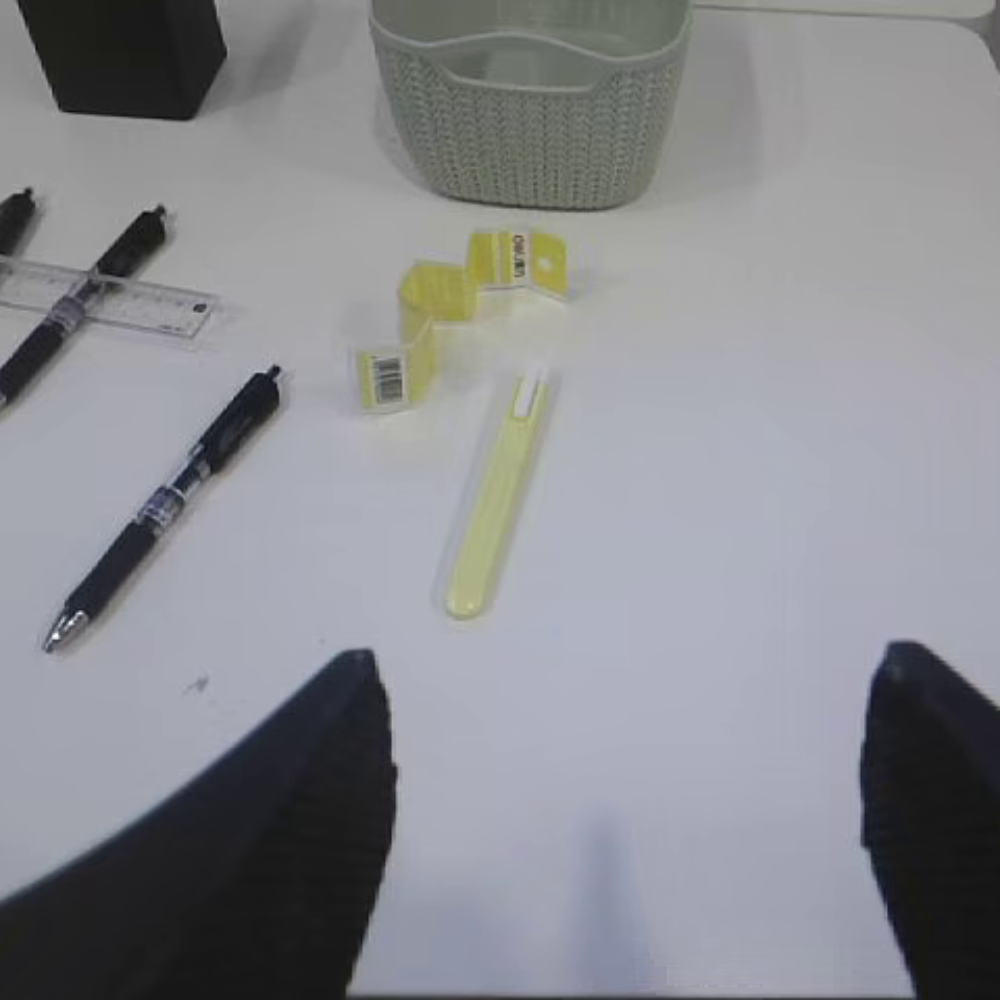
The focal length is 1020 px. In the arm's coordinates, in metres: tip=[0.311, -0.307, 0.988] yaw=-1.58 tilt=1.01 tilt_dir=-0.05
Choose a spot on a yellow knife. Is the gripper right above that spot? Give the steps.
Yellow knife: at (498, 498)
Spot straight below the gripper: (563, 954)
Error right in the image ≈ -0.029 m
Error up in the image ≈ 0.166 m
Image right, in the arm's axes = (cos(yaw), sin(yaw)) = (cos(-1.58), sin(-1.58)) = (-0.009, -1.000)
Image up, in the arm's axes = (-sin(yaw), cos(yaw)) = (1.000, -0.009)
Move = error right · image right + error up · image up = -0.029 · (-0.009, -1.000) + 0.166 · (1.000, -0.009) = (0.166, 0.028) m
New position = tip + move = (0.311, -0.307) + (0.166, 0.028) = (0.477, -0.279) m
Length of the move = √(0.166² + 0.028²) = 0.168 m
Lined up (within 0.02 m)? 0.168 ≥ 0.02, so no
